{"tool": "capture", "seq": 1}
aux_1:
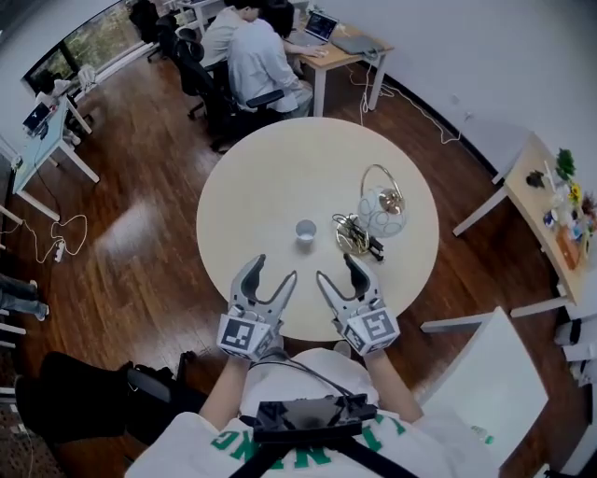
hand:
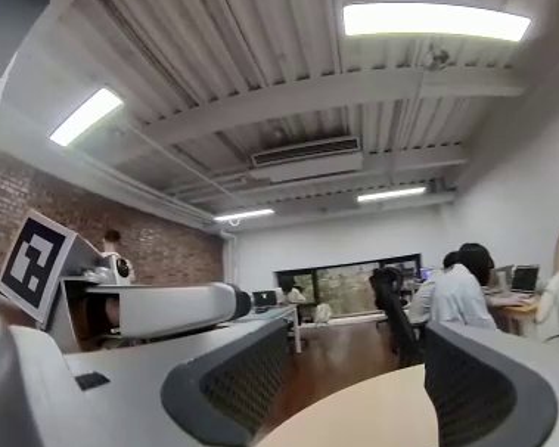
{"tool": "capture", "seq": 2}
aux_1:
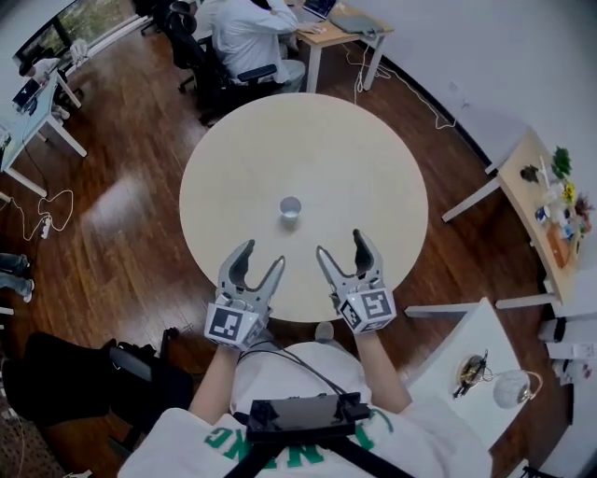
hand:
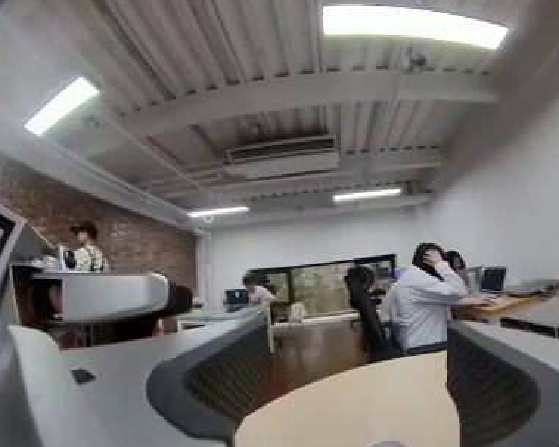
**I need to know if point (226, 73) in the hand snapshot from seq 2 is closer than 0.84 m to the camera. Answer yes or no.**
No.

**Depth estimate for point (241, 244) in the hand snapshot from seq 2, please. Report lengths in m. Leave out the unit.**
5.33

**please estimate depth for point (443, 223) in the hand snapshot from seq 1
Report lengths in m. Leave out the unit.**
4.04

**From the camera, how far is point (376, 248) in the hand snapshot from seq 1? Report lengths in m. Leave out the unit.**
4.52

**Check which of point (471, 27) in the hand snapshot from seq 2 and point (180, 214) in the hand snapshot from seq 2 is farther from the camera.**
point (180, 214) in the hand snapshot from seq 2

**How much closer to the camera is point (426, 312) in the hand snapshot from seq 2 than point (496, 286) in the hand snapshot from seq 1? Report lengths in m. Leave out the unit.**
0.27

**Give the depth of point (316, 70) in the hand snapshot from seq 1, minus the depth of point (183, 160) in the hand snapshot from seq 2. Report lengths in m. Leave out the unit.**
-1.68

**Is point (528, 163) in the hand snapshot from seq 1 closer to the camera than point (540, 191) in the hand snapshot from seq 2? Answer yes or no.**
No.

